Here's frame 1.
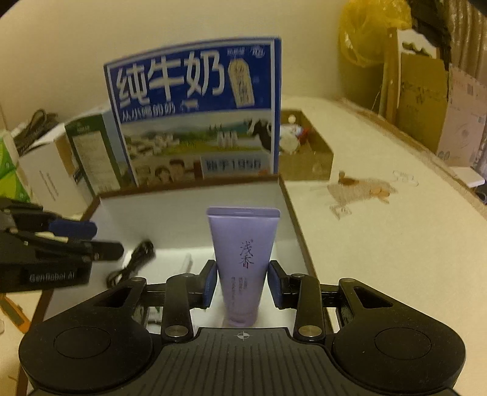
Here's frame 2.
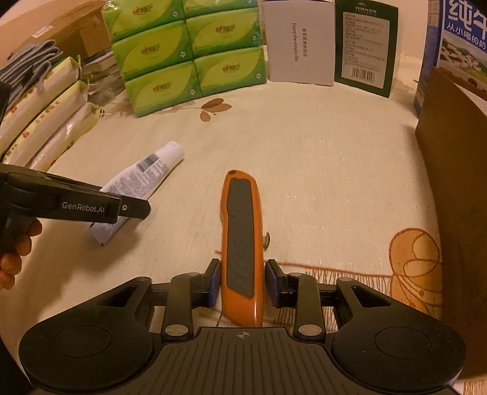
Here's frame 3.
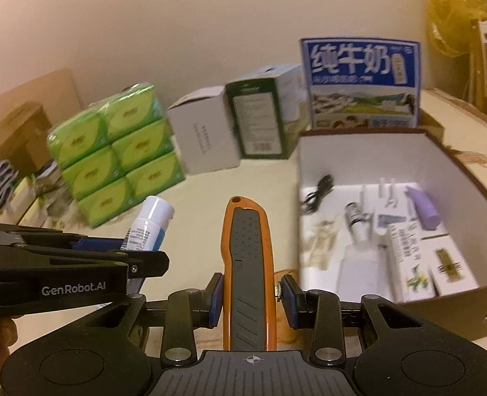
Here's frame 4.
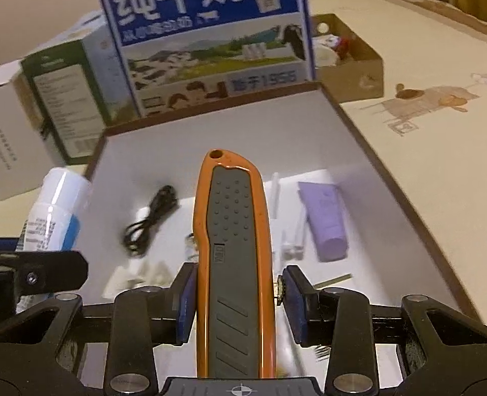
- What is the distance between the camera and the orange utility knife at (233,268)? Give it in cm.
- about 13.4 cm
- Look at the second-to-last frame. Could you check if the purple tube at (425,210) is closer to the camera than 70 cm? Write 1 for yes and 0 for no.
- 1
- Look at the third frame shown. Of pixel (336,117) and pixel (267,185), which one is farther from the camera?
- pixel (267,185)
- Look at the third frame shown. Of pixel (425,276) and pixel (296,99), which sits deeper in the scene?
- pixel (296,99)
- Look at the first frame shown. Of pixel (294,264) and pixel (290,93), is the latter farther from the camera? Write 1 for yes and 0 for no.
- 1
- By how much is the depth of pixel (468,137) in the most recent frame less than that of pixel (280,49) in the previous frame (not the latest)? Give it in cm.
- 60.7 cm
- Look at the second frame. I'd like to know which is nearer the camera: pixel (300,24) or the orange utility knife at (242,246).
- the orange utility knife at (242,246)
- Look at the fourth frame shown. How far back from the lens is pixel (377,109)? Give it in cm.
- about 54.6 cm
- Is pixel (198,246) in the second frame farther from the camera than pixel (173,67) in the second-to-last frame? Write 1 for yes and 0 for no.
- 0
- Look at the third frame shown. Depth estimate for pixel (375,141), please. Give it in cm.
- about 40.5 cm
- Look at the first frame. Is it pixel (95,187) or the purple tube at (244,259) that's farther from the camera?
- pixel (95,187)
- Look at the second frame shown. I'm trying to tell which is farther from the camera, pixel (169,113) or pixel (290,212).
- pixel (169,113)
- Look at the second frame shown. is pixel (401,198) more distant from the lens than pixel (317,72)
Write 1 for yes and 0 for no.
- 0
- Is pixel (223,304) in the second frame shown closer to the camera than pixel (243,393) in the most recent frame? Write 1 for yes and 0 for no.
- 0
